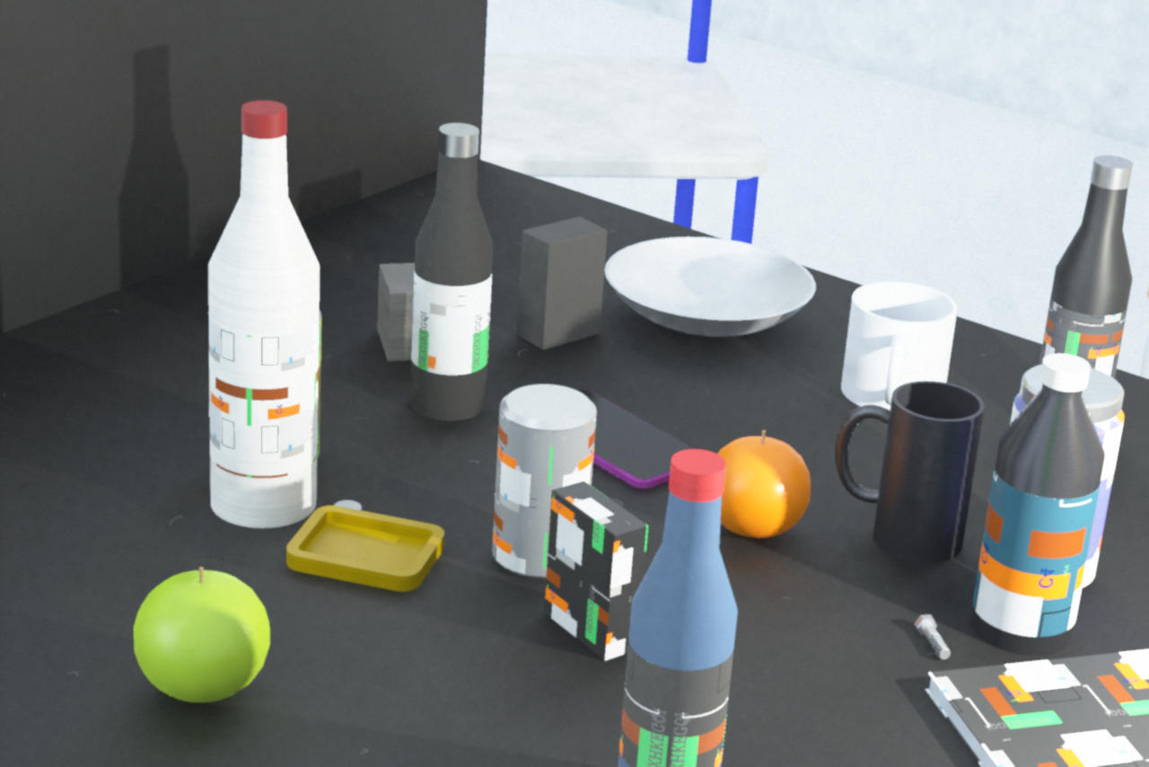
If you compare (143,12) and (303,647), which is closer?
(303,647)

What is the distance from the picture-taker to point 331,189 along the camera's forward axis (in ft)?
7.089

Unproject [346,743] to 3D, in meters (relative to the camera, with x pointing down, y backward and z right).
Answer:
(0.219, -1.380, -0.139)

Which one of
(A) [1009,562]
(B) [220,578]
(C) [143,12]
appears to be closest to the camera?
(B) [220,578]

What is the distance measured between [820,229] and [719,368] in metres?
2.039

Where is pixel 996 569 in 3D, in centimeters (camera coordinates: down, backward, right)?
(12.4, -150.7, 28.1)

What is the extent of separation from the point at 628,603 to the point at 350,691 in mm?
189

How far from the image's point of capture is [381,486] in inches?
66.04

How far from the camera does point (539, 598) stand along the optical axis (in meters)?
1.547

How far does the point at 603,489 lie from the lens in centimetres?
169.5

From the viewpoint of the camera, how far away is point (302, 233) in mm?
1554

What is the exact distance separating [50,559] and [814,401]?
641mm

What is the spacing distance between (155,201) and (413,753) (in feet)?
2.495

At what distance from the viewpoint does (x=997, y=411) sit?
6.094ft

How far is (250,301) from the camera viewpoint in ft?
5.035

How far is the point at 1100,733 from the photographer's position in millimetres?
1416

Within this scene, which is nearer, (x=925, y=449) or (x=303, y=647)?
(x=303, y=647)
